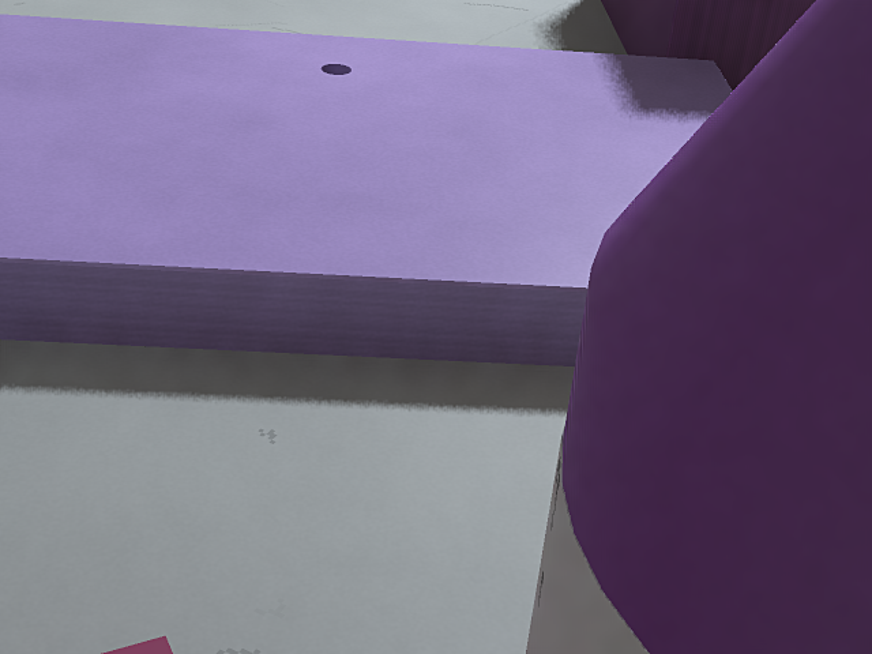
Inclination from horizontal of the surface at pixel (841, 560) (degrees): 62°
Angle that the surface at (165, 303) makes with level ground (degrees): 90°
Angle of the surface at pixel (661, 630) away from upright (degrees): 0°
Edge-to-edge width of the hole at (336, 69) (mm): 7 millimetres
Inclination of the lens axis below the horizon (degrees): 32°
